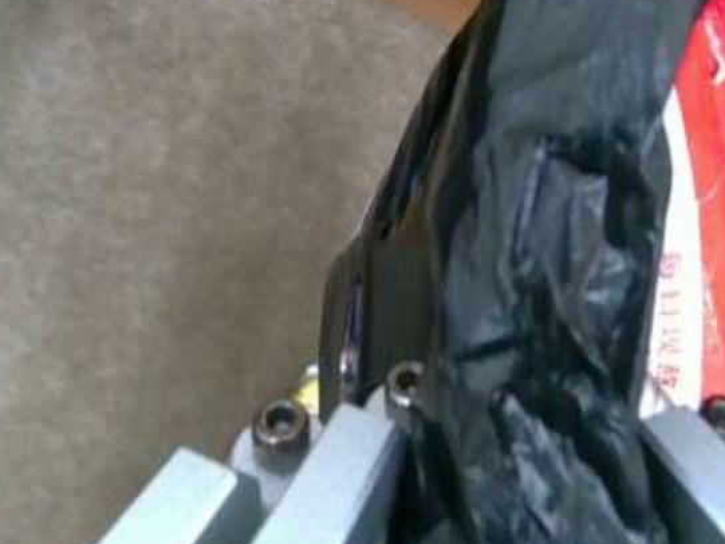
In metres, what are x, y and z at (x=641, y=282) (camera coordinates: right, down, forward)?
(0.032, 0.001, 0.072)

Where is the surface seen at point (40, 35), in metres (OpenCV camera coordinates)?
(-0.242, -0.134, 0.498)

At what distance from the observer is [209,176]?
20.06 inches

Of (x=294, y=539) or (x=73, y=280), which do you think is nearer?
(x=294, y=539)

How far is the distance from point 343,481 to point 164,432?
40.6 cm

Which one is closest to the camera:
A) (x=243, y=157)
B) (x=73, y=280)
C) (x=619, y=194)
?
(x=619, y=194)

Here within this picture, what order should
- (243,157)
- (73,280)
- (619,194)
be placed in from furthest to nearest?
1. (243,157)
2. (73,280)
3. (619,194)

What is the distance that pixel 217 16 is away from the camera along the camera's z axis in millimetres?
543

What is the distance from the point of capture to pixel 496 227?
2.80 inches

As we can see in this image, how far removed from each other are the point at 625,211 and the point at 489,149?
16 mm

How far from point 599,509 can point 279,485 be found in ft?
0.14

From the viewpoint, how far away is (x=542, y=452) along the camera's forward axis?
7.1 cm

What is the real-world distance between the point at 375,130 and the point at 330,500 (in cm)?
49.6

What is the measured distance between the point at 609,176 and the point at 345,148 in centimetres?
48.5

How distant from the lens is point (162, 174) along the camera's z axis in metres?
0.50

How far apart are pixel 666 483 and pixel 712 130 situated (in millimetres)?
127

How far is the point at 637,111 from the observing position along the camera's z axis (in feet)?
0.23

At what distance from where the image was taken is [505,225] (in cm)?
7.1

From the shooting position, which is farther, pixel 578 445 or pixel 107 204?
pixel 107 204

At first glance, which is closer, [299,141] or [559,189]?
[559,189]

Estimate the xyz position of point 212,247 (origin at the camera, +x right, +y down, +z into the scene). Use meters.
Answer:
(-0.112, -0.015, 0.497)

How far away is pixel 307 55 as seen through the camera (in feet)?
1.83

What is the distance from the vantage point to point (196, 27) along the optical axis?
1.752ft
